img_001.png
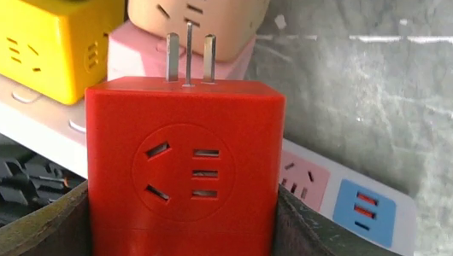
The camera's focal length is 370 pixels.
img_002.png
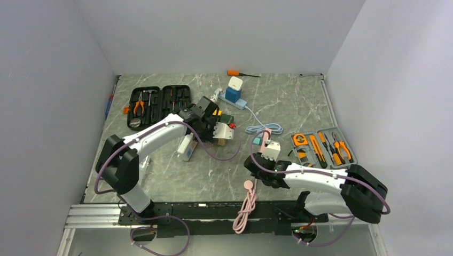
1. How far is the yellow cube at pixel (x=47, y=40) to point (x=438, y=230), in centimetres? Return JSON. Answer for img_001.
{"estimate_cm": 26.2}
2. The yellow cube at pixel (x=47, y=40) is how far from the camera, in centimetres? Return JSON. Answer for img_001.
{"estimate_cm": 18.7}
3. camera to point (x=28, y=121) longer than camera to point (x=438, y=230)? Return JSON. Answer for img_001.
{"estimate": false}
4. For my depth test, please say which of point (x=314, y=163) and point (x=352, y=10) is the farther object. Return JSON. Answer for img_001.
{"estimate": "point (x=314, y=163)"}
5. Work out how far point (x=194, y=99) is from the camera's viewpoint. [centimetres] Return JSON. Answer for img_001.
{"estimate_cm": 11.4}
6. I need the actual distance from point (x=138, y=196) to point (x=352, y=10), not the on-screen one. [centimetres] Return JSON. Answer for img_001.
{"estimate_cm": 14.5}
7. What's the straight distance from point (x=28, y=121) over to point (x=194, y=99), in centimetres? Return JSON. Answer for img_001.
{"estimate_cm": 14.0}
